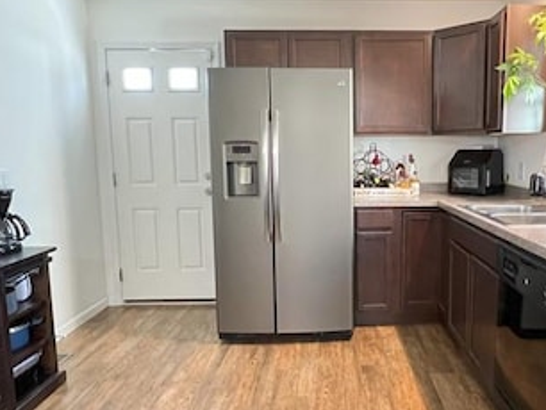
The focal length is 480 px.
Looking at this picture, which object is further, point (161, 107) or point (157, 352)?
point (161, 107)

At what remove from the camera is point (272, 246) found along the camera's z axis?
3.24 metres

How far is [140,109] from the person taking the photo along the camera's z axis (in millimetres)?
4154

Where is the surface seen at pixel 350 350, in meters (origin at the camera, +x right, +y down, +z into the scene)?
(0.53, 0.95, 3.08)

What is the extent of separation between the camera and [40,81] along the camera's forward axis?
11.6ft

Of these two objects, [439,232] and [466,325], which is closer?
[466,325]

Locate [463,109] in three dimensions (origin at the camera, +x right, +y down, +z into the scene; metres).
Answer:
(1.41, -0.70, 3.34)

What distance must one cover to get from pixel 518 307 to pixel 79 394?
2.31 metres

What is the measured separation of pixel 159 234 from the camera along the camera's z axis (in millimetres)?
4248

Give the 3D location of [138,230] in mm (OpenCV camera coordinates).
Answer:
(-1080, 217, 4266)

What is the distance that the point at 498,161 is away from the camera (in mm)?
3528

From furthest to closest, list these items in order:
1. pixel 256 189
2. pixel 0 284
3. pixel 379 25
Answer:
1. pixel 379 25
2. pixel 256 189
3. pixel 0 284

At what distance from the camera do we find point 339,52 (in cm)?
369

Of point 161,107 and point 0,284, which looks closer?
point 0,284

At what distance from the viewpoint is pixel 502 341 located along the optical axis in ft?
6.63

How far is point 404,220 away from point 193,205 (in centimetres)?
180

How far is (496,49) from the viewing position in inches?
115

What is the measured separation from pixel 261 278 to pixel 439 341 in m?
1.28

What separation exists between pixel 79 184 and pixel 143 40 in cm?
126

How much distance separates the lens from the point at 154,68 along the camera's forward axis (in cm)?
411

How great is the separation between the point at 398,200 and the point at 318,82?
100 centimetres

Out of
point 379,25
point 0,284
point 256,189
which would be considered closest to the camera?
point 0,284

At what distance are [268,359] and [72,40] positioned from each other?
2784 mm
